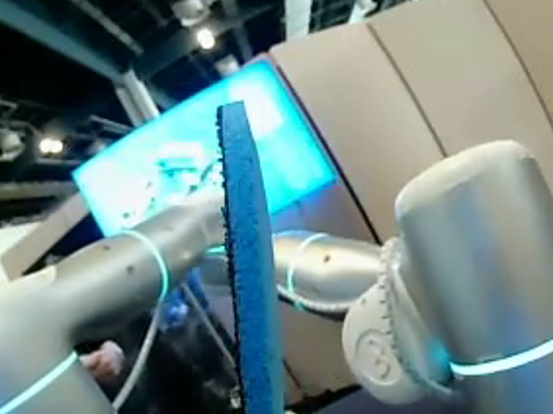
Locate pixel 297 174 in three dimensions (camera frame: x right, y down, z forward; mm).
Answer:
(94, -142, 1803)

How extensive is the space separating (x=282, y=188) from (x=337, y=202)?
298 mm

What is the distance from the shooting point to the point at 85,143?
239.05 inches

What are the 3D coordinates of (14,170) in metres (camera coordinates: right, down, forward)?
(-3.896, -0.667, 5.270)

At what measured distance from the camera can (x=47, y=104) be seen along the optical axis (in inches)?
201.10

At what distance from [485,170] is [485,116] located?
2.290 meters

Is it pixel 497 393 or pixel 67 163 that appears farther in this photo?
pixel 67 163

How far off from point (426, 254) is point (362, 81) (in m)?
1.993

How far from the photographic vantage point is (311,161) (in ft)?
5.940

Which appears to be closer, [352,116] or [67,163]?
[352,116]

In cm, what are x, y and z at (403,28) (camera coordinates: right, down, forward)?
(70.7, -102.9, 210.1)

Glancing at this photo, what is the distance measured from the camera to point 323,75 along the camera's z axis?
77.54 inches

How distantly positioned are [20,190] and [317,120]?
521.1cm

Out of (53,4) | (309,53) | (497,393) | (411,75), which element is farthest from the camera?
(53,4)

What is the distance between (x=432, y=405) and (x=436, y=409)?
20 mm

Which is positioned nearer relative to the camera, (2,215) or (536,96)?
(536,96)

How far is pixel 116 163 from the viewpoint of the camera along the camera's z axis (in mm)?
1758

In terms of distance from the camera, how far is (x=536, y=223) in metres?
0.182

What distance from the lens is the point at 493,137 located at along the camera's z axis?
84.07 inches

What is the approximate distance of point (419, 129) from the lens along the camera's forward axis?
6.957ft

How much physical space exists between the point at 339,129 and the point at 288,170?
1.202 feet

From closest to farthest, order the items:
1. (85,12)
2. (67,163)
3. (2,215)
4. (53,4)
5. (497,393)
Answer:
(497,393) < (53,4) < (85,12) < (2,215) < (67,163)

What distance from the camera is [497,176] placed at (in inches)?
7.39
